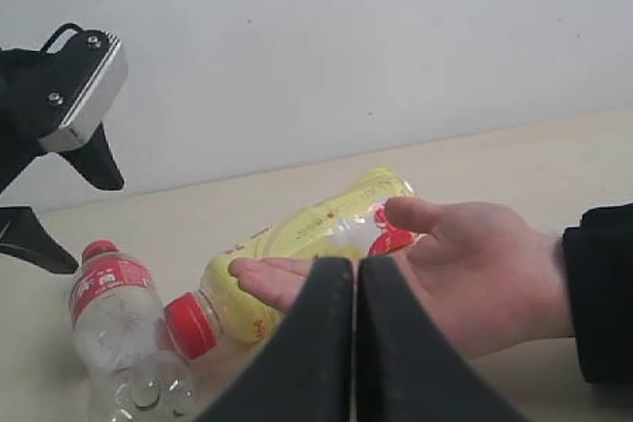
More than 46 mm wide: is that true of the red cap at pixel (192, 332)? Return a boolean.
false
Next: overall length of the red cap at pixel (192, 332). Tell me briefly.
The longest visible dimension of the red cap at pixel (192, 332) is 39 mm.
